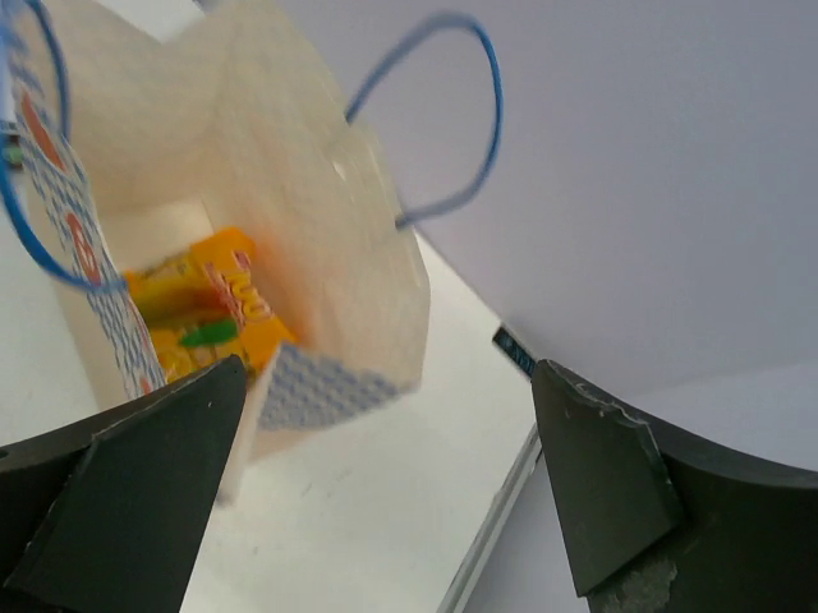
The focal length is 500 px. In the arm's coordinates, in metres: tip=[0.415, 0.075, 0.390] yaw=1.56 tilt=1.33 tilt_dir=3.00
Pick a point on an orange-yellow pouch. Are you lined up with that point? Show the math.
Orange-yellow pouch: at (211, 307)
Spot straight below the gripper: (205, 475)
Offset right in the picture ≈ -0.027 m
Offset up in the picture ≈ 0.128 m
Picture right, in the arm's axes = (cos(yaw), sin(yaw)) = (cos(1.56), sin(1.56)) = (0.011, 1.000)
Picture up, in the arm's axes = (-sin(yaw), cos(yaw)) = (-1.000, 0.011)
Move = offset right · picture right + offset up · picture up = -0.027 · (0.011, 1.000) + 0.128 · (-1.000, 0.011) = (-0.128, -0.026) m
Target = tip + move = (0.415, 0.075) + (-0.128, -0.026) = (0.287, 0.049) m
Distance to move = √((-0.128)² + (-0.026)²) = 0.131 m
Lined up (within 0.02 m)? 0.131 ≥ 0.02, so no
